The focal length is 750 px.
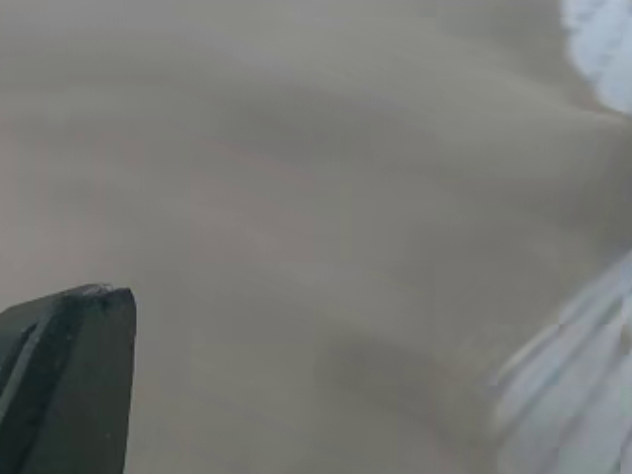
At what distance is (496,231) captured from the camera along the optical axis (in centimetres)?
14.6

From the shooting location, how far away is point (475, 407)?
0.407ft

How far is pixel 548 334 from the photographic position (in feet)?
0.43

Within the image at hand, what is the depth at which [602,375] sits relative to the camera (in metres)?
0.12

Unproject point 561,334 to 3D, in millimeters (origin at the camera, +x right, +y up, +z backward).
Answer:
(43, -17, -130)

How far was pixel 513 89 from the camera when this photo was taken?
17.1cm

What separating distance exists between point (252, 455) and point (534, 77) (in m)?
0.11

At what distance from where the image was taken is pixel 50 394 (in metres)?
0.07

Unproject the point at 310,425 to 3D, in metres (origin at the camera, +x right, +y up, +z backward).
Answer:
(-0.001, -0.031, -0.125)

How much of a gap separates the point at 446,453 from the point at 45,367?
0.07 meters

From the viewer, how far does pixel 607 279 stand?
0.444 feet

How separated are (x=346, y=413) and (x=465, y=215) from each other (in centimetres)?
4.8

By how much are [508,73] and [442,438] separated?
9.2cm

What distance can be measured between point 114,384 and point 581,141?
112mm

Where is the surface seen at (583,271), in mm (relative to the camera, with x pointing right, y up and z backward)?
(49, -6, -137)

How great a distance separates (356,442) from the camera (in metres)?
0.12

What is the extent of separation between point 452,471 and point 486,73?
0.317 ft

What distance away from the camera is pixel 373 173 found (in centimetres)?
16.0
